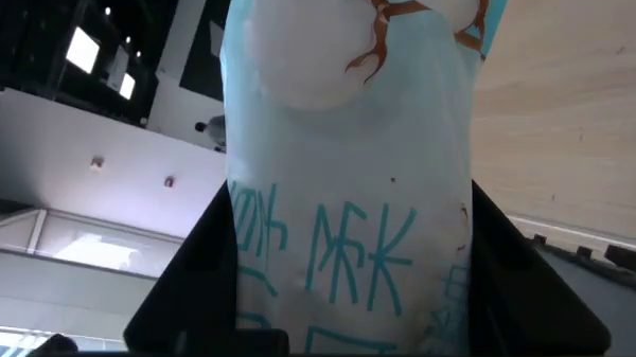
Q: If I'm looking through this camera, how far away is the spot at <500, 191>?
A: 318 millimeters
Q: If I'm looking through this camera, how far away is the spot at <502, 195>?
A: 316 millimeters
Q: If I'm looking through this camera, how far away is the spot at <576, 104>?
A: 272 millimeters
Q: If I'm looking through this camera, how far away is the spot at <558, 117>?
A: 283 millimeters
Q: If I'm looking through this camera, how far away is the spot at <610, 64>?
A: 256 millimeters
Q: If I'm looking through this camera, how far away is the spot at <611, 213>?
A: 231 millimeters
